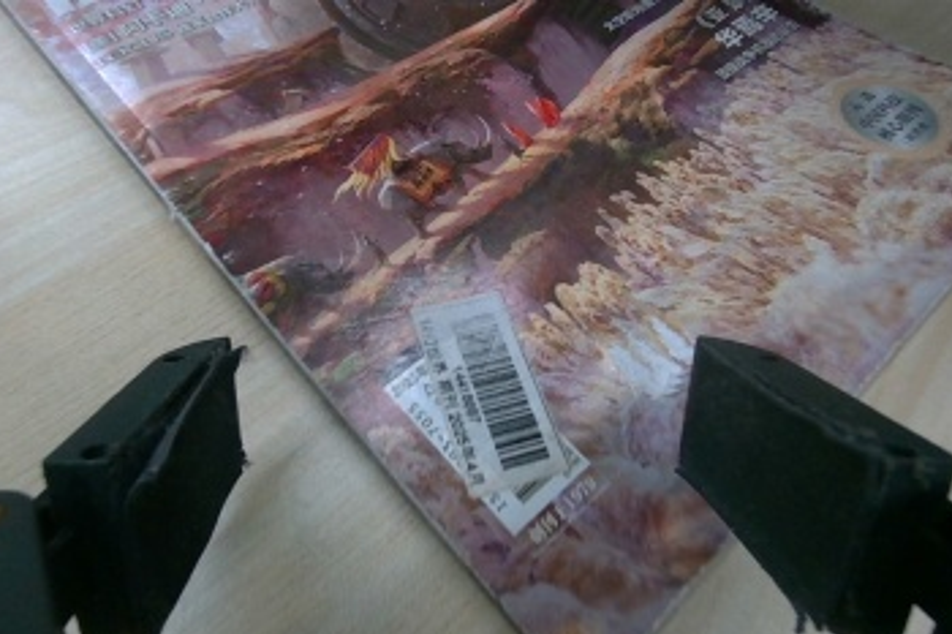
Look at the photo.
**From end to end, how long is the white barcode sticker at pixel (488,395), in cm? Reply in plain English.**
Best guess, 3.8 cm.

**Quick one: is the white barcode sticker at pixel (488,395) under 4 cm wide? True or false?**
true

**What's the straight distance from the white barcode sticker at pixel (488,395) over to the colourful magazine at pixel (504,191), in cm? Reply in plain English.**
About 5.2 cm, straight-line.

